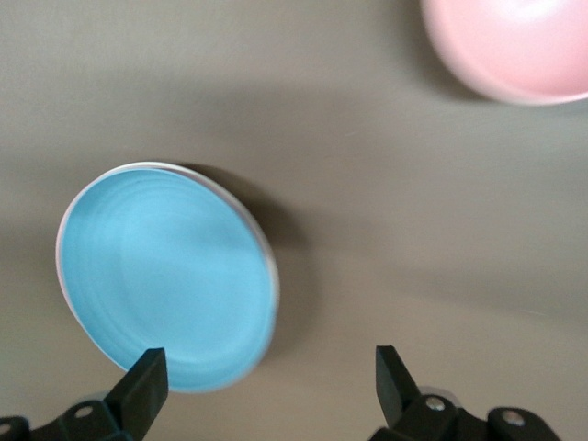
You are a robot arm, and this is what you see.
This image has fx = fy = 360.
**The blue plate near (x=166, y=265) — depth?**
32.2 cm.

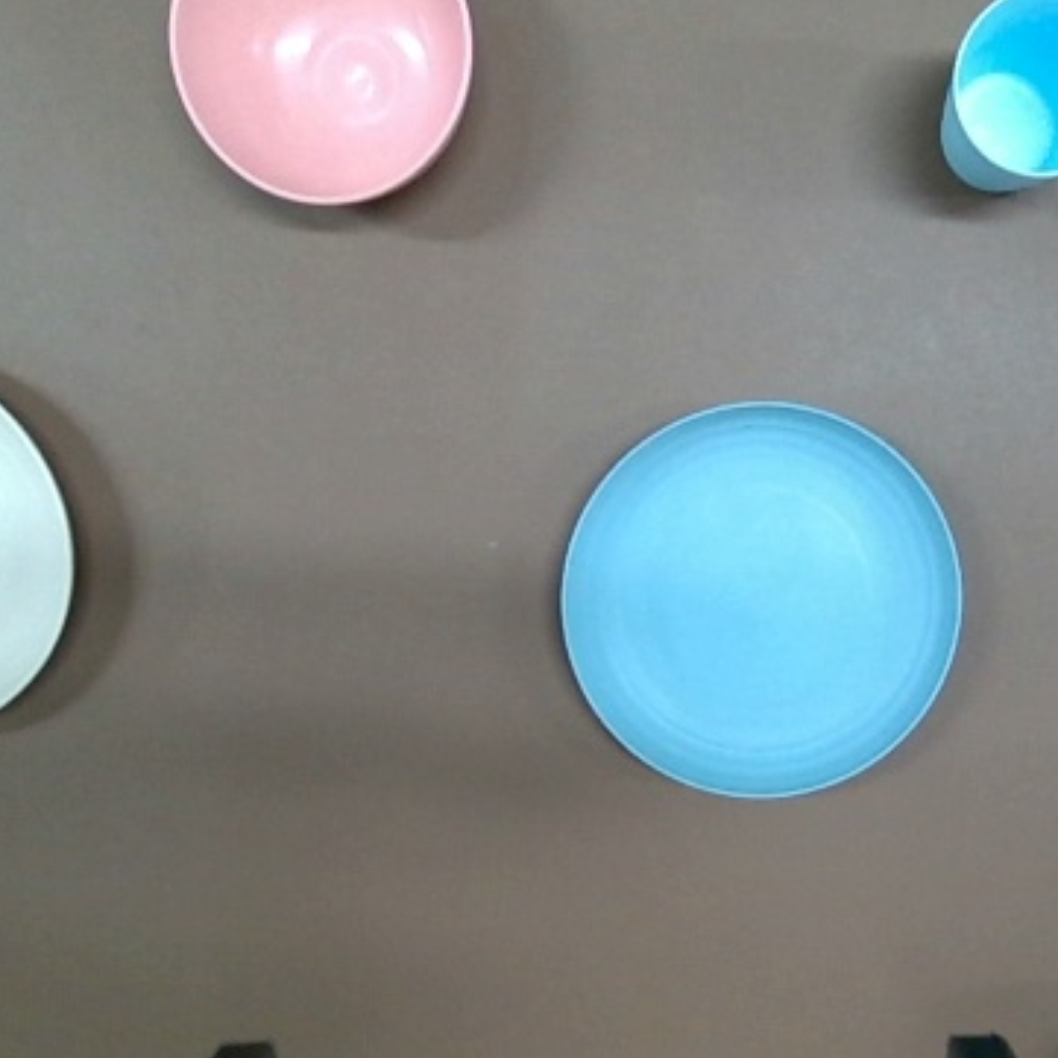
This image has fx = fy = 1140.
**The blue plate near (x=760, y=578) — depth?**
58.4 cm.

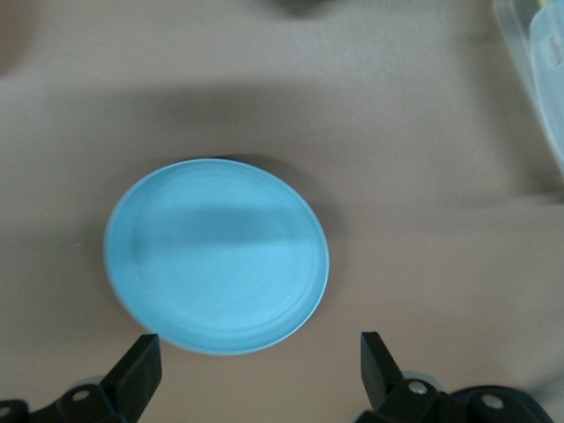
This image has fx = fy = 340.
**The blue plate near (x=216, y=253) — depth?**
33.0 cm.

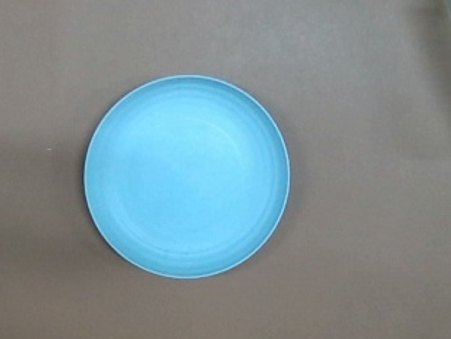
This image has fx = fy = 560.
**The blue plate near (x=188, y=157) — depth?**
55.8 cm.

